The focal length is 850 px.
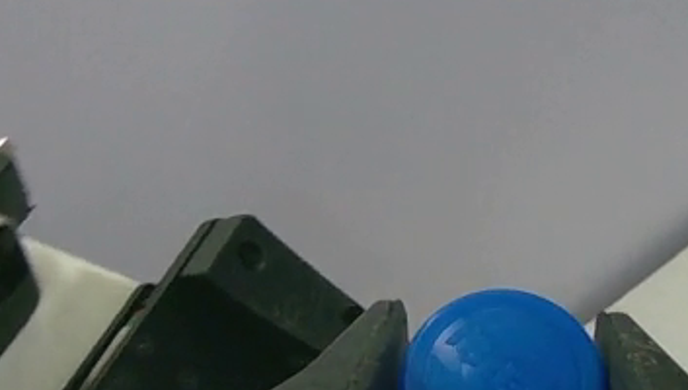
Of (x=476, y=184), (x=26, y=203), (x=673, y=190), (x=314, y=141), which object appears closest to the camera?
(x=26, y=203)

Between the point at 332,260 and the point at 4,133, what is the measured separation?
0.269 m

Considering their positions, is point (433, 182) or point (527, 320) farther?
point (433, 182)

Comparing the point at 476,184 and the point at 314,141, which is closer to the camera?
the point at 314,141

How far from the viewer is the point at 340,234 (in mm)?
752

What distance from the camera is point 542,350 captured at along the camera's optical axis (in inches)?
4.56

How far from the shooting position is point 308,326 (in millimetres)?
225

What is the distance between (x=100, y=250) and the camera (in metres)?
0.687

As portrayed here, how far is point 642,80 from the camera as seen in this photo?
0.803 meters

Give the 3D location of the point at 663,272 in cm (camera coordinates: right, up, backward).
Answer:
(34.9, -8.4, -88.1)

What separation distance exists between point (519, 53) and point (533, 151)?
97mm

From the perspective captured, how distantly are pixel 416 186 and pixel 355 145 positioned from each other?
2.83 inches

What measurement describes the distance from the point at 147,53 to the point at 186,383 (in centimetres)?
46.2

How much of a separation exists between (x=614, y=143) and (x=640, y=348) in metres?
0.743

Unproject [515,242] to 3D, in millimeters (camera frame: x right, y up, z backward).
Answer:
(169, -47, -819)

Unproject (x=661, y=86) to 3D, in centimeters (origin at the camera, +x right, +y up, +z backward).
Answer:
(31.9, 11.0, -81.5)

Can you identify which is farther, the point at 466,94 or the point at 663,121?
the point at 663,121

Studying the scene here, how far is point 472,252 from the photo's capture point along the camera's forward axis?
2.648 ft

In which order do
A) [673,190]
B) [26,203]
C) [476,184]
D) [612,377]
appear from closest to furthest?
[612,377], [26,203], [476,184], [673,190]

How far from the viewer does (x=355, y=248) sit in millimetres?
761

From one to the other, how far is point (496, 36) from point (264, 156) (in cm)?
22.4

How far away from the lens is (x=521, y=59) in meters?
0.749

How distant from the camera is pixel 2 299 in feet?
0.661
